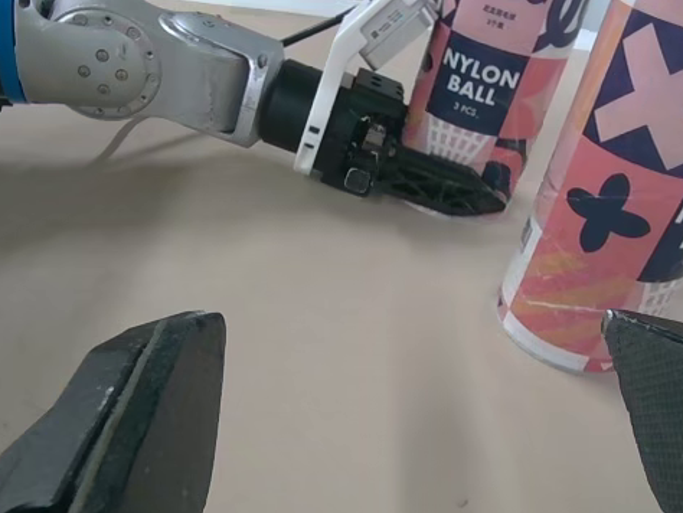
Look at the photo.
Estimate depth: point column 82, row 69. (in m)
Approximately 0.278 metres.
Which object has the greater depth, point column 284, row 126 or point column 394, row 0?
Point column 284, row 126.
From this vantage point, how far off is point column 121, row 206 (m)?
Approximately 0.288 metres.
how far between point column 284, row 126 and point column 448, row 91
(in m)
Approximately 0.089 metres.
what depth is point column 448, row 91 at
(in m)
Approximately 0.286 metres.
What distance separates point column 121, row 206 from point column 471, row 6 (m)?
Approximately 0.196 metres.
